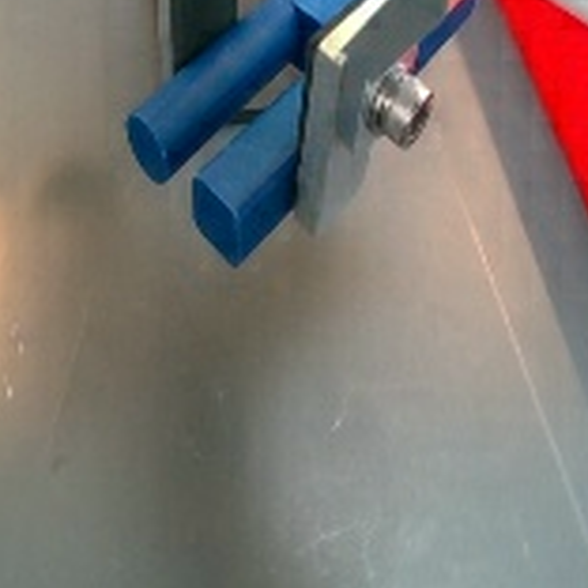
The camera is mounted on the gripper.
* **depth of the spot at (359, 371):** 23.1 centimetres
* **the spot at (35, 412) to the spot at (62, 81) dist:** 13.3 centimetres
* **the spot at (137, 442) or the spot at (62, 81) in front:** the spot at (137, 442)
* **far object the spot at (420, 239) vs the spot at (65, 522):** the spot at (420, 239)
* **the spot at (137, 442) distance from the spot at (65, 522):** 3.1 centimetres
